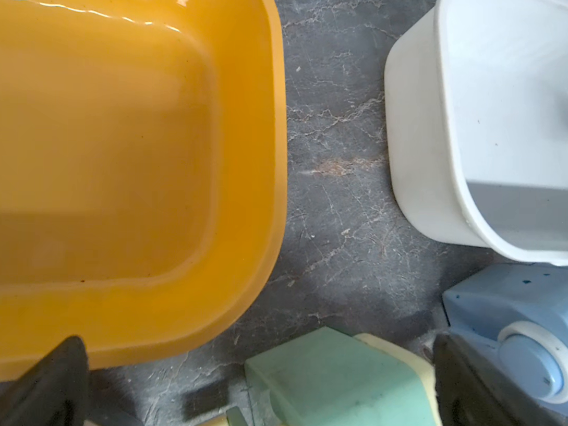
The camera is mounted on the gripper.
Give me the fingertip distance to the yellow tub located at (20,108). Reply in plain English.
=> Straight-line range from the fingertips to the yellow tub: 15.3 cm.
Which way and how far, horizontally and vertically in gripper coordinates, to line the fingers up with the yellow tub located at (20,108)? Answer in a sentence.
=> The sideways and vertical offset from the gripper's axis to the yellow tub located at (20,108) is 11.3 cm left and 3.3 cm up.
